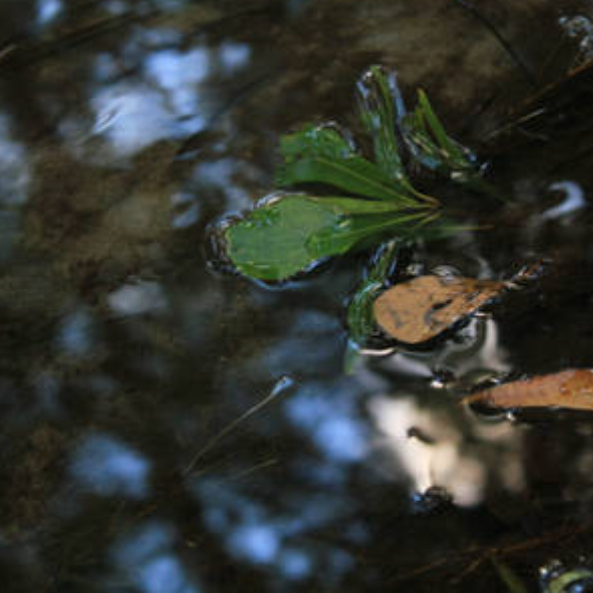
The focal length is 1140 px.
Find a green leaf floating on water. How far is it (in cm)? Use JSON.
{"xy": [354, 175], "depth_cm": 34.3}
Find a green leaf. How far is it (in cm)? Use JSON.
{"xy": [310, 232], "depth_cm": 33.0}
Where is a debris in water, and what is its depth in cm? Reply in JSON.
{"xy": [557, 392], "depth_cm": 30.3}
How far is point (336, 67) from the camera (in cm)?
37.9
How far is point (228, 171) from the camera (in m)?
0.357
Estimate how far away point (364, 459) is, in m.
0.302
